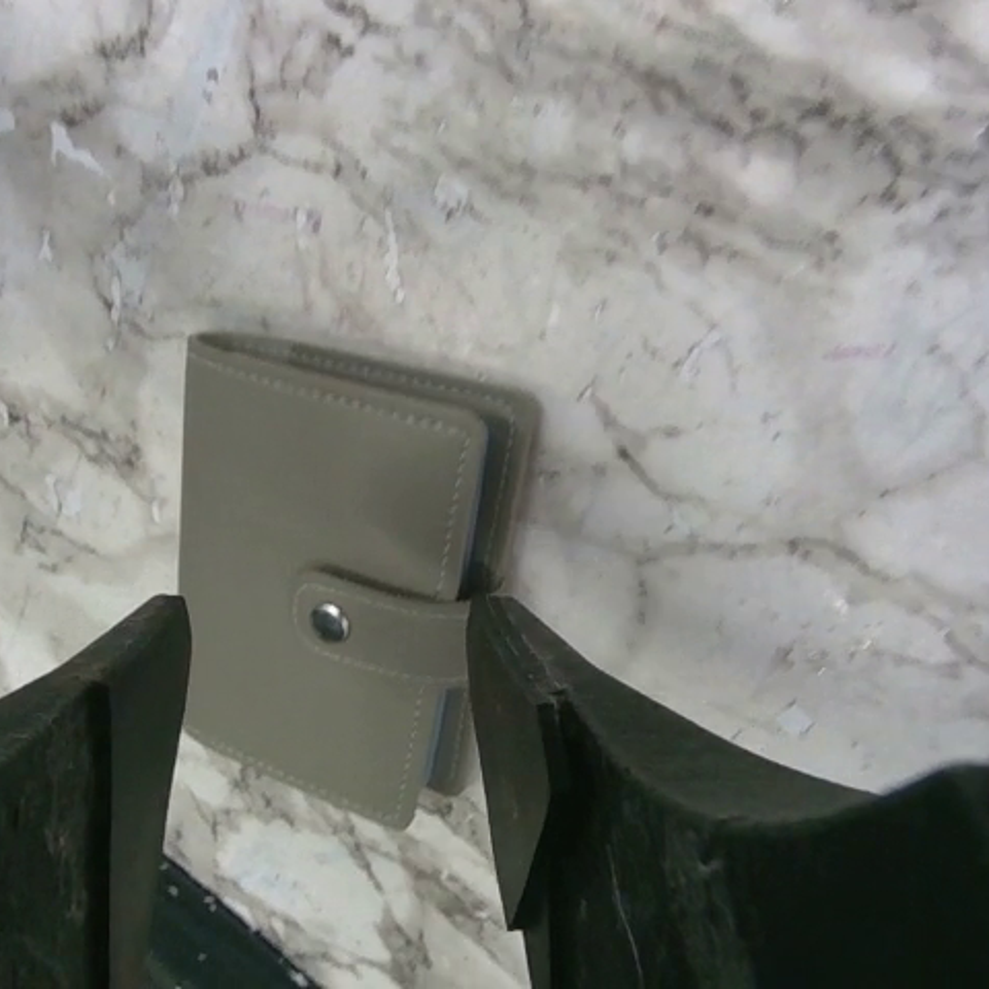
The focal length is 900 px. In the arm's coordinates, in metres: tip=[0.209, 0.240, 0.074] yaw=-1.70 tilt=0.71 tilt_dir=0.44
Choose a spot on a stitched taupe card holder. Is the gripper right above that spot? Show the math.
Stitched taupe card holder: pixel (355, 454)
Spot straight below the gripper: (425, 531)
Error right in the picture: about -0.016 m
Error up in the picture: about 0.015 m
Picture right, in the arm's axes = (cos(yaw), sin(yaw)) = (cos(-1.70), sin(-1.70)) = (-0.129, -0.992)
Picture up, in the arm's axes = (-sin(yaw), cos(yaw)) = (0.992, -0.129)
Move = error right * picture right + error up * picture up = -0.016 * (-0.129, -0.992) + 0.015 * (0.992, -0.129) = (0.017, 0.014) m
Goal = tip + move = (0.209, 0.240) + (0.017, 0.014) = (0.226, 0.254) m
Distance to move = sqrt(0.017^2 + 0.014^2) = 0.022 m
Lined up (within 0.02 m)? 0.022 >= 0.02, so no
